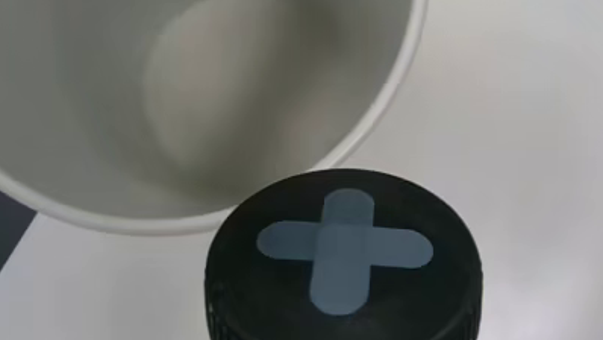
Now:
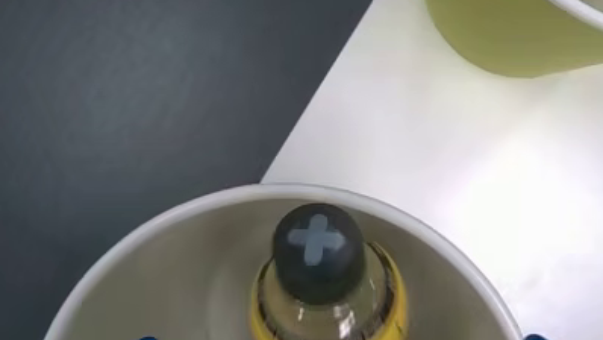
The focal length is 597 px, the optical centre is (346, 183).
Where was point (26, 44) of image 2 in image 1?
out of view
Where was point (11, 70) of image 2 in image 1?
out of view
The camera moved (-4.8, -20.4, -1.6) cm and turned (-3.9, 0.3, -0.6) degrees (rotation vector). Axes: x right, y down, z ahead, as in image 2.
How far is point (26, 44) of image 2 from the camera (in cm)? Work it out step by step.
Same point in image 1: out of view, so can't triangulate
Depth ≈ 47.0 cm
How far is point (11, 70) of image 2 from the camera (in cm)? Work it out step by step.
Same point in image 1: out of view, so can't triangulate
Depth ≈ 46.9 cm
